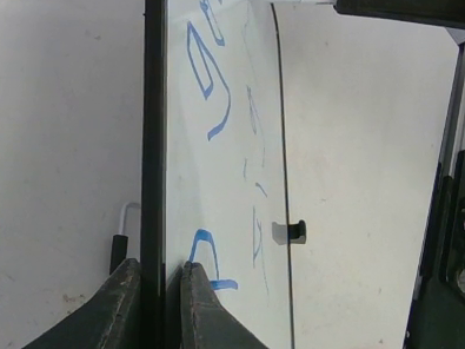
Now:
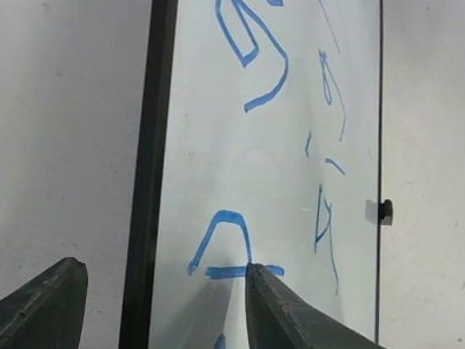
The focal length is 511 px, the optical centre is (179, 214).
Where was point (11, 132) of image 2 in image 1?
out of view
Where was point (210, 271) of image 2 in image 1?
moved
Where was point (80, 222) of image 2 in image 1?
[14, 254]
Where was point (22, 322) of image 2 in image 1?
on the gripper
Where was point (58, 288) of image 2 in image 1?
on the gripper
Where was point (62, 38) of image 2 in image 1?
out of view
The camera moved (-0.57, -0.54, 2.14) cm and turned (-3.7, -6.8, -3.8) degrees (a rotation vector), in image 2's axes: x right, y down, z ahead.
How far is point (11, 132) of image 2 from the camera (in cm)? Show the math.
Match in image 1: out of view, so can't triangulate
Estimated depth ≈ 27.6 cm
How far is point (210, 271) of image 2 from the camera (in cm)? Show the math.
Match in image 1: it moved, so can't triangulate
Estimated depth ≈ 14.0 cm
